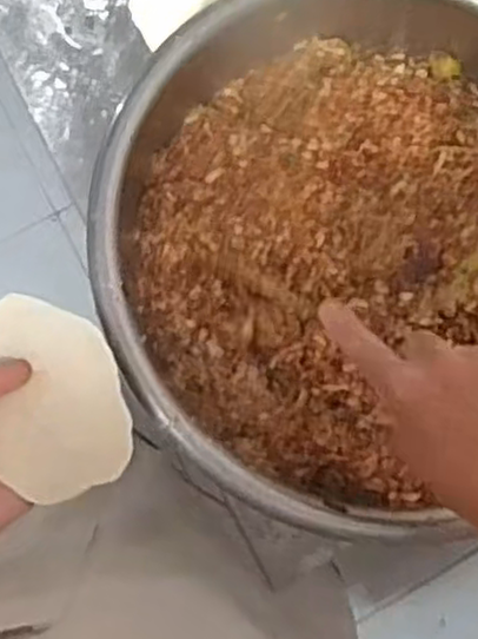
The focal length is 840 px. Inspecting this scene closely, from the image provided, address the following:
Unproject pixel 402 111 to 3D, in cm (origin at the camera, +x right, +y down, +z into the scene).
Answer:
(12.8, -16.4, 65.3)

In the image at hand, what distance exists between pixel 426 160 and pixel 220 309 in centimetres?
20.5

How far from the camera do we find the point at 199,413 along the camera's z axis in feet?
1.95

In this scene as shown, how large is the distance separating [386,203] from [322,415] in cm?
16.9

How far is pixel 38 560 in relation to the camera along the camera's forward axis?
52.6 centimetres

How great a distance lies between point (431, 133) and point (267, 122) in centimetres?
12.7

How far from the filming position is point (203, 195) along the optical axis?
621mm

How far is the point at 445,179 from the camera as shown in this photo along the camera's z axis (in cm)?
64.6

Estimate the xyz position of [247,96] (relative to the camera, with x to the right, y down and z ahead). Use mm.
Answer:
(7, -177, 651)

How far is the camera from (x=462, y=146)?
646mm

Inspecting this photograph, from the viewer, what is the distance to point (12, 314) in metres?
0.52

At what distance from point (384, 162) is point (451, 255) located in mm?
86

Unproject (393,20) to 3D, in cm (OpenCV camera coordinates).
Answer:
(12.7, -24.4, 67.0)

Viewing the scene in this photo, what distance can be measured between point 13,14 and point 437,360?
1.548 ft

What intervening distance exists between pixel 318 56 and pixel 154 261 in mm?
210

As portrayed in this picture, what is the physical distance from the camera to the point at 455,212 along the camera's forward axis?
2.118ft

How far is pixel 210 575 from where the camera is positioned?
556 millimetres

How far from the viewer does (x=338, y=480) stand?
1.938ft
